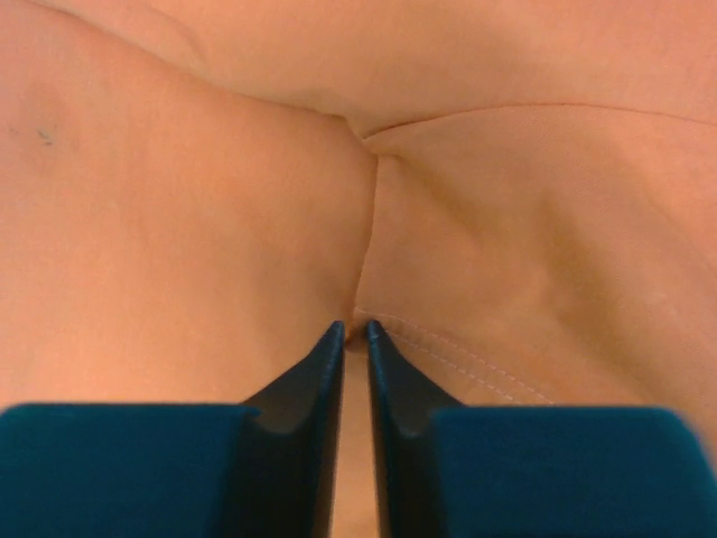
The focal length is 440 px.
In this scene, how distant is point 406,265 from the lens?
0.14 metres

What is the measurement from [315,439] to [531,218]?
0.10m

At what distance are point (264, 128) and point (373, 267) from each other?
56 millimetres

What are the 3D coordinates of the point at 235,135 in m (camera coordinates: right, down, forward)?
(-0.040, -0.045, 0.142)

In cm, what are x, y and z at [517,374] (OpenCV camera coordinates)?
(5.3, 3.4, 14.7)

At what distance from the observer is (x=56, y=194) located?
0.16 m

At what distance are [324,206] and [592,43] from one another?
8.8 centimetres

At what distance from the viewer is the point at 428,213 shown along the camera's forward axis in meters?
0.14

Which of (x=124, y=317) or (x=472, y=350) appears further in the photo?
(x=124, y=317)

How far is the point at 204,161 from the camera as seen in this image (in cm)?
14.6

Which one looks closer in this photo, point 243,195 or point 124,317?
point 243,195

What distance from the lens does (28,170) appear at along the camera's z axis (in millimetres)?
157

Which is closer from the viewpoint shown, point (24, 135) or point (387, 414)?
point (387, 414)

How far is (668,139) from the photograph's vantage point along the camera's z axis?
0.394 feet

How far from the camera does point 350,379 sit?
0.531 ft

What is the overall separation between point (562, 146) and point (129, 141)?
0.14 meters

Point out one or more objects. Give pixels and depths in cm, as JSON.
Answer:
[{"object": "cloth", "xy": [225, 202], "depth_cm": 15.0}]

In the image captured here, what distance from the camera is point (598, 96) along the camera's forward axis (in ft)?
0.39
